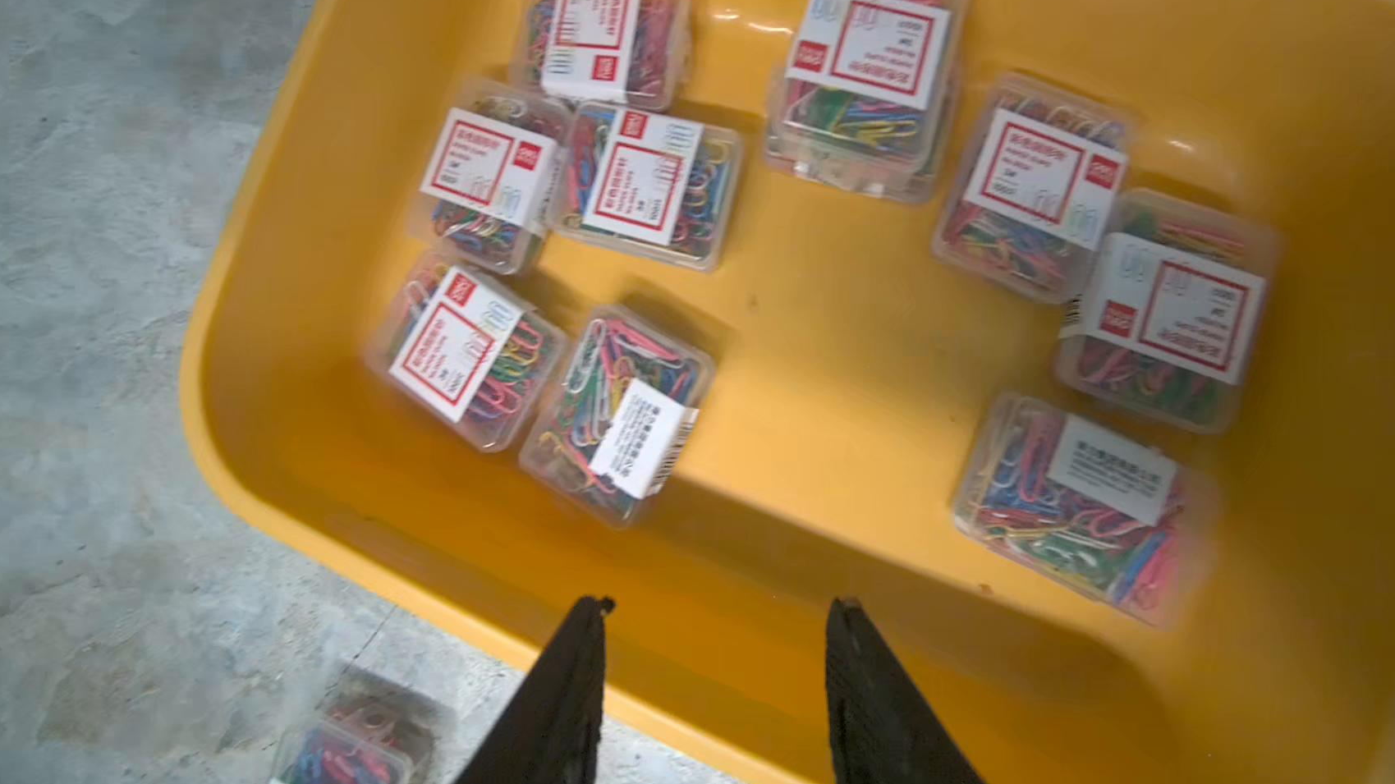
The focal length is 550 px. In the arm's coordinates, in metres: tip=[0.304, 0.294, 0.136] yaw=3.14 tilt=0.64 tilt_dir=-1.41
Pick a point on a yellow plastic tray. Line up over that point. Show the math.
Yellow plastic tray: pixel (1291, 68)
Going straight down, the gripper lands at: (747, 510)
Offset right in the image ≈ 0.177 m
Offset up in the image ≈ 0.137 m
Image right, in the arm's axes = (cos(yaw), sin(yaw)) = (cos(3.14), sin(3.14)) = (-1.000, 0.002)
Image up, in the arm's axes = (-sin(yaw), cos(yaw)) = (-0.002, -1.000)
Move = offset right · image right + offset up · image up = 0.177 · (-1.000, 0.002) + 0.137 · (-0.002, -1.000) = (-0.177, -0.137) m
New position = tip + move = (0.304, 0.294) + (-0.177, -0.137) = (0.127, 0.157) m
Length of the move = √((-0.177)² + (-0.137)²) = 0.224 m
Already lined up (within 0.02 m)? 0.224 ≥ 0.02, so no
